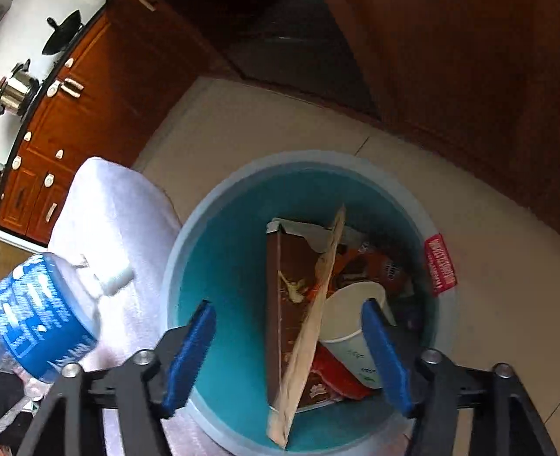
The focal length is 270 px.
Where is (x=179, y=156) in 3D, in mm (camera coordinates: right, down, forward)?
(-446, -321, 1109)

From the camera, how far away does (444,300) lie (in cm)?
11.7

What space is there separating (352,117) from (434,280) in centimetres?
59.8

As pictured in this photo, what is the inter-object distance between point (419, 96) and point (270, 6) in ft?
1.05

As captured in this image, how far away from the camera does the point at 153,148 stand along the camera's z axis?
1.28 metres

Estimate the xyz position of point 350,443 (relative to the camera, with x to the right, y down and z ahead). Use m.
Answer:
(0.041, 0.129, 0.119)

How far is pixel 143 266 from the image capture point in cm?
28.0

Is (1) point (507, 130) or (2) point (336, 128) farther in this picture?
(2) point (336, 128)

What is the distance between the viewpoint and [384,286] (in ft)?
0.83

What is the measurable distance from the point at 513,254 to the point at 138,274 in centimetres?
62.5

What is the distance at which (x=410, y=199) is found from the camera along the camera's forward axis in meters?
0.14

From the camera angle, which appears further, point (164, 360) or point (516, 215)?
point (516, 215)

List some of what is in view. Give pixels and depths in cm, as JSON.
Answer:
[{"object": "paper cup", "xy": [350, 322], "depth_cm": 19.2}, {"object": "brown paper bag", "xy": [308, 335], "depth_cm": 18.0}]

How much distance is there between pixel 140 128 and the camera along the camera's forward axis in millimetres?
1195

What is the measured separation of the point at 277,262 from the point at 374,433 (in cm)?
16.7

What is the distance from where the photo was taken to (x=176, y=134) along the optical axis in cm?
120.4

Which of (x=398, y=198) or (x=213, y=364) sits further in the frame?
(x=213, y=364)

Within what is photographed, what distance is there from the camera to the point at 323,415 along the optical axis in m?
0.20
